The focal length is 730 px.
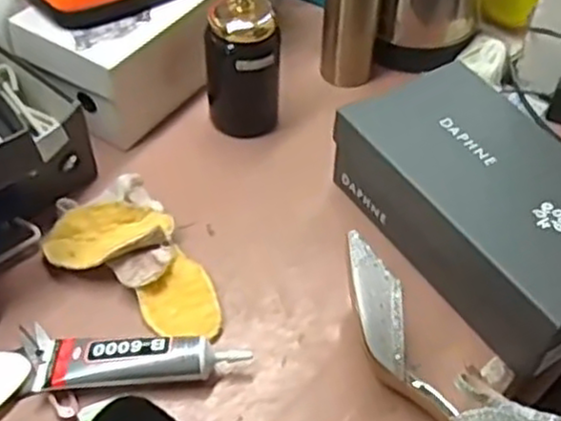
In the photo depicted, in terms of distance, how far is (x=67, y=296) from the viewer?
675 millimetres

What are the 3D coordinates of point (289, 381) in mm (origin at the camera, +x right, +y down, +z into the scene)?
(9, 150, 626)

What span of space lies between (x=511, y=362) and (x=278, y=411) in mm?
213

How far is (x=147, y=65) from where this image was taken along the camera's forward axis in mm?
791

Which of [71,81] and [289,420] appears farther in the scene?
[71,81]

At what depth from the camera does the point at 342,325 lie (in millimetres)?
658

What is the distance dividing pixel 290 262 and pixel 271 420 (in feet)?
0.550

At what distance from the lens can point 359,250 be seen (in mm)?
626

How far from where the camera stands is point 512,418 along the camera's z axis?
541 millimetres

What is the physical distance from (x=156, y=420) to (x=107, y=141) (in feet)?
1.114

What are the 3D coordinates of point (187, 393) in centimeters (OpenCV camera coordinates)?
(-7.9, 15.9, 62.2)

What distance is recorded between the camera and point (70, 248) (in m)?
0.699

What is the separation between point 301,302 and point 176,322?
117 millimetres

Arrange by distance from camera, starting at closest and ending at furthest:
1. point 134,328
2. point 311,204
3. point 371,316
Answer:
point 371,316 → point 134,328 → point 311,204

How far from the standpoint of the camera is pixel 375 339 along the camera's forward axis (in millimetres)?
584

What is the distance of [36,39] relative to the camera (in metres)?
0.776

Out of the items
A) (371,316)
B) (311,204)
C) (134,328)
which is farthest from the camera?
(311,204)

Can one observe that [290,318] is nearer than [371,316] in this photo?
No

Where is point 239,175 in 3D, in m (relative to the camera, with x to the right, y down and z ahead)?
(-0.042, -0.035, 0.799)

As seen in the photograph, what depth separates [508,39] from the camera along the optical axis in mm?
947

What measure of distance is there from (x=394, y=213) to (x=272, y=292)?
140 mm

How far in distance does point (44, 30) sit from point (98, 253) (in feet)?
0.798

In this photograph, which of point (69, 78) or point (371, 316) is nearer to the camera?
point (371, 316)
